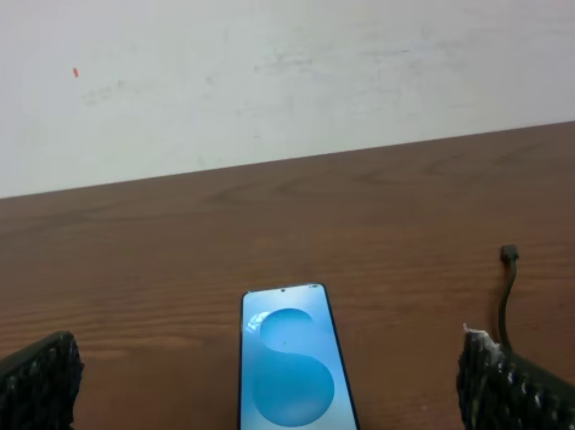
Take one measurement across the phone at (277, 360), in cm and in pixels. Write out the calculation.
True size ≈ 7.4 cm
Endpoints: (240, 360), (342, 360)
Apparent size = 342 − 240 = 102 px
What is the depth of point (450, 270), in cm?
36.2
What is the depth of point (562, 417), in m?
0.065
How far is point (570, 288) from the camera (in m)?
0.327
